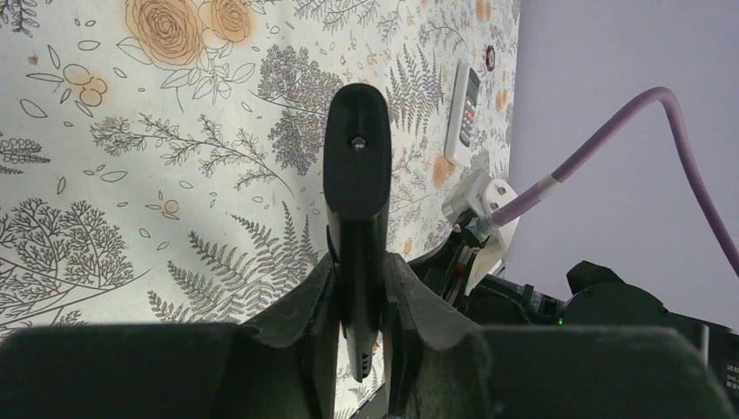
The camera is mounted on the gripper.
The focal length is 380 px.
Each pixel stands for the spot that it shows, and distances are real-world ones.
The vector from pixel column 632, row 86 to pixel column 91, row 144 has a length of eighty-two centimetres.
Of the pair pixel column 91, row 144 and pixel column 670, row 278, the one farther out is pixel column 670, row 278.
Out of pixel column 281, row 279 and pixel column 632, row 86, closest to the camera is pixel column 281, row 279.
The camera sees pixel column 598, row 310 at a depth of twenty centimetres.
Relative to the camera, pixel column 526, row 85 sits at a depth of seventy-eight centimetres.
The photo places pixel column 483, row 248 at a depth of twenty-five centimetres.
